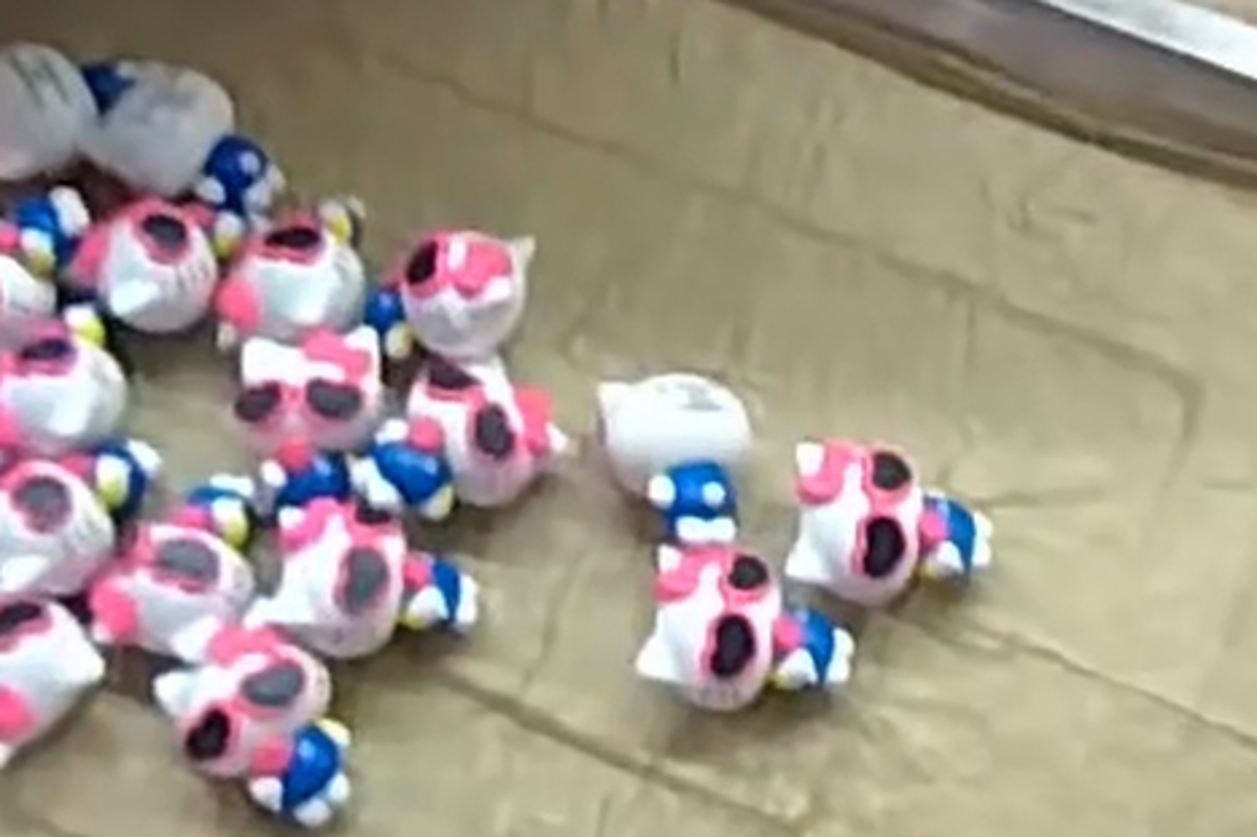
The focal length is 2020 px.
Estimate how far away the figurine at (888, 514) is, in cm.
34.8
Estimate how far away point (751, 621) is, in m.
0.33
